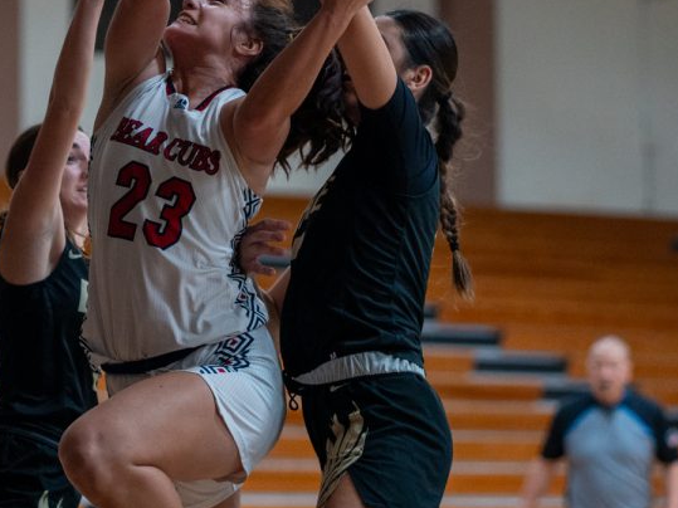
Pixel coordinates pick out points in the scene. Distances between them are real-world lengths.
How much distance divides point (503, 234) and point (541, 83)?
272 cm

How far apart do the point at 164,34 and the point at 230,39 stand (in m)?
0.15

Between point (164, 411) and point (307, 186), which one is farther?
point (307, 186)

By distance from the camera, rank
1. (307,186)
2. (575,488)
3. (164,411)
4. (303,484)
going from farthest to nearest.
(307,186) > (303,484) > (575,488) > (164,411)

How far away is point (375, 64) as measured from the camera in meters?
6.75

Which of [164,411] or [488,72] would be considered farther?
[488,72]

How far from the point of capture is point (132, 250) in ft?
23.4

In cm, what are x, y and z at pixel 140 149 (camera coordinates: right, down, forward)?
(-43, -23, 722)

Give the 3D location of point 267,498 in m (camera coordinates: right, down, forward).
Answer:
(-0.43, 1.46, 19.88)

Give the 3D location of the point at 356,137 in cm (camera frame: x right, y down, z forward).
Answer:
(4, -25, 706)

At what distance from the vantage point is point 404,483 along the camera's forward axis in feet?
22.3

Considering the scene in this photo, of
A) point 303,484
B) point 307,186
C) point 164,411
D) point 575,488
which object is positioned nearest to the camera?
point 164,411

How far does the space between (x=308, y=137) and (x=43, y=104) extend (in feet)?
64.9

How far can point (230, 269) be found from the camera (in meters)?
7.29

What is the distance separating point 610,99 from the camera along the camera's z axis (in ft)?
101

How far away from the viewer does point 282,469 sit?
2036 cm

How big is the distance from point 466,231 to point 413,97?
66.1 ft

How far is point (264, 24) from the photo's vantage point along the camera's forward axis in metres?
7.65

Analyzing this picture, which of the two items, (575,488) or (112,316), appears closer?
(112,316)

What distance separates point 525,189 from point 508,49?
127cm

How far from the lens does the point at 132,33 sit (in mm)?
7409

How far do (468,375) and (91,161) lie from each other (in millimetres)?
16300

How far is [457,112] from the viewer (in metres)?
7.59
